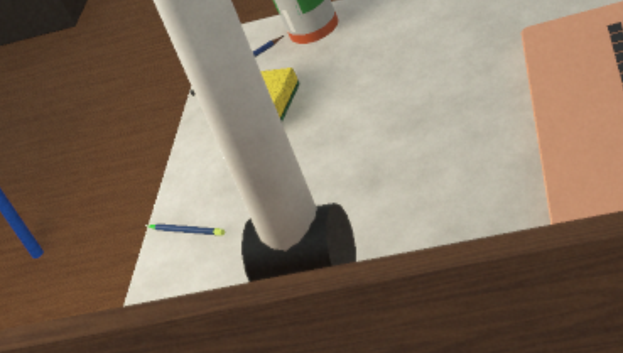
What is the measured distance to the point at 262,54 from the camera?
160.8 cm

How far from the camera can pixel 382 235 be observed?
125.5cm

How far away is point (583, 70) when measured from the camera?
131.9 cm

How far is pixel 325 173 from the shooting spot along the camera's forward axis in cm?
136.8

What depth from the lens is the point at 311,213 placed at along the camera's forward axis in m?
1.004

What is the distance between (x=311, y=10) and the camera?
155.9cm

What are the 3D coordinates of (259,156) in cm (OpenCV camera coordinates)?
(-4.1, -1.6, 95.7)

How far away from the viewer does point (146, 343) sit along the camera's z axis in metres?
0.767

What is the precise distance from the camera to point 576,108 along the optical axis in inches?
50.16

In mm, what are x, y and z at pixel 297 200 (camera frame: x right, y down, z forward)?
(-11, 19, 988)

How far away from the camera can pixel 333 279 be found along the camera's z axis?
72.5cm
